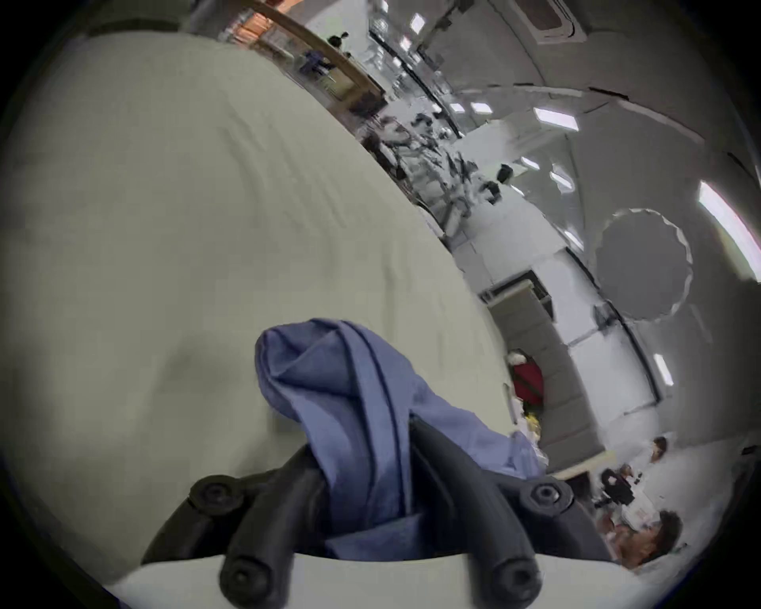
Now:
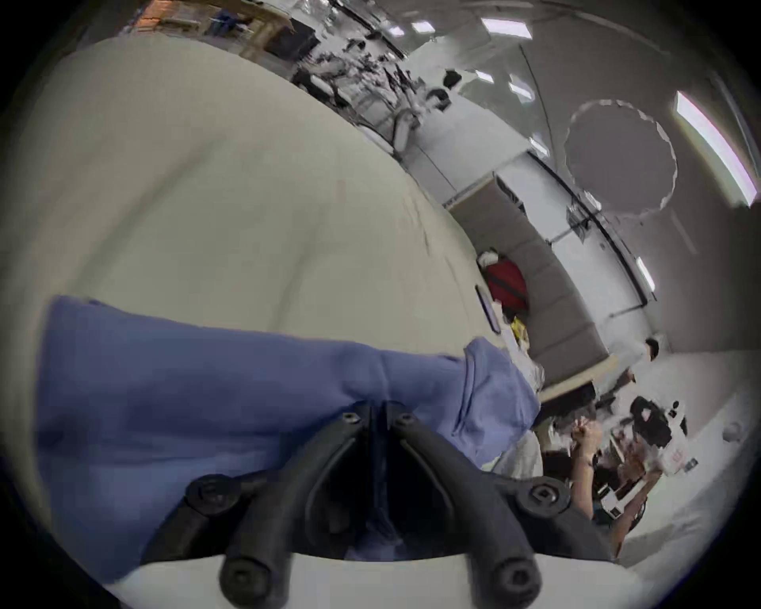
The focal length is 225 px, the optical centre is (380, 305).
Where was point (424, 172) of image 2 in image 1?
[467, 260]
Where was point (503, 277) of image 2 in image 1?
[525, 376]
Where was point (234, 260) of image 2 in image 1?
[429, 378]
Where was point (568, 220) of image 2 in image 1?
[594, 318]
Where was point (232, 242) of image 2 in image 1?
[426, 367]
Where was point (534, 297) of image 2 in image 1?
[548, 395]
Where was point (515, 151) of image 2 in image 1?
[553, 249]
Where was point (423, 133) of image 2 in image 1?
[472, 222]
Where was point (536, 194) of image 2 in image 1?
[566, 293]
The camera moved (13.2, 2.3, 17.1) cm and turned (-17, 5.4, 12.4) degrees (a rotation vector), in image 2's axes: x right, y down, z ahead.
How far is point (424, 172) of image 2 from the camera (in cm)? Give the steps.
In image 1: (467, 260)
Lens distortion: too large to triangulate
Depth by eye ~ 281.7 cm
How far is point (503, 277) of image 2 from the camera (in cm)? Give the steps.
In image 1: (525, 376)
Lens distortion: too large to triangulate
Depth by eye ~ 83.8 cm
